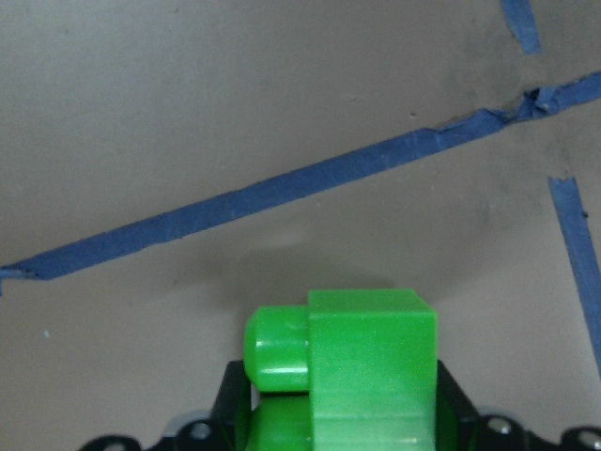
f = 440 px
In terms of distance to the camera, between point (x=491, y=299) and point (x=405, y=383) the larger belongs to point (x=491, y=299).
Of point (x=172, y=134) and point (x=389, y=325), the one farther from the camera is point (x=172, y=134).
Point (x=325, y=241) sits 6.3 in from the camera.
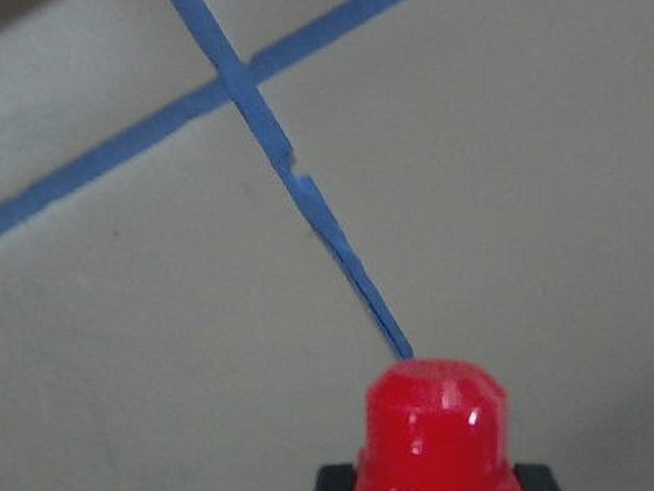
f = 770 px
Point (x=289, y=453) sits 11.3 in from the camera.
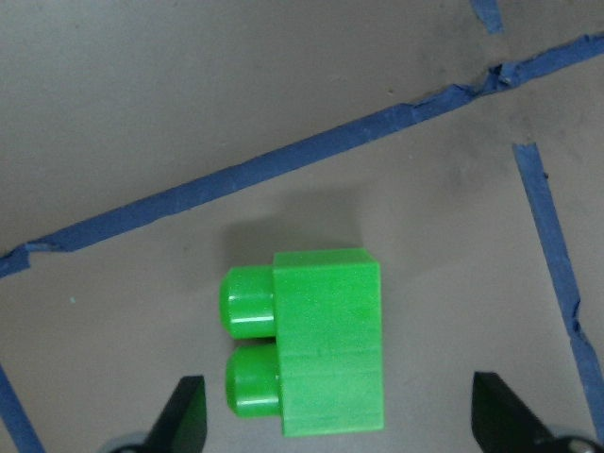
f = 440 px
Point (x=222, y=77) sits 6.8 in from the camera.
